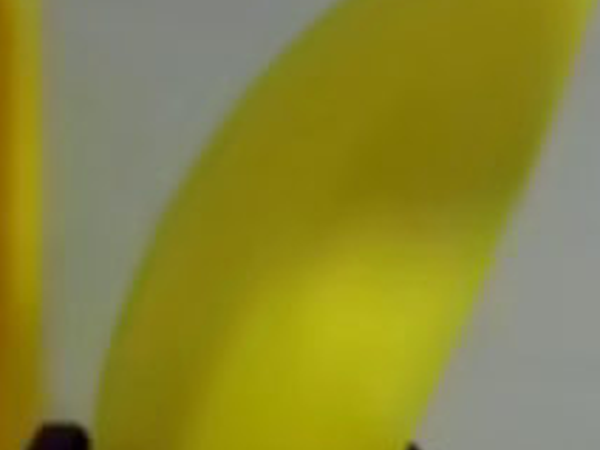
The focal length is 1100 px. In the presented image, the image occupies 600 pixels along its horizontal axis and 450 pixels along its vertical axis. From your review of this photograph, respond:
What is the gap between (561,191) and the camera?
0.496 m

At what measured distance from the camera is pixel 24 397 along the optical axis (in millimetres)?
313

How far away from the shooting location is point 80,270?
0.445 meters

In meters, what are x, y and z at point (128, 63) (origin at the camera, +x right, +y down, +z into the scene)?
(-0.074, -0.070, 0.468)

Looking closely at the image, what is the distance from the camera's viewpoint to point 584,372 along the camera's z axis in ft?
1.577

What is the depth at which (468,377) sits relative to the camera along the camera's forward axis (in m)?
0.469

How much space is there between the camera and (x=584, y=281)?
490 mm

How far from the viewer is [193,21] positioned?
477 millimetres

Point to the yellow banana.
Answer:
(341,281)

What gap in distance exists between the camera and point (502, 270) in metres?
0.483

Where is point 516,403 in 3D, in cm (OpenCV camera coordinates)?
(9.6, 7.8, 47.2)
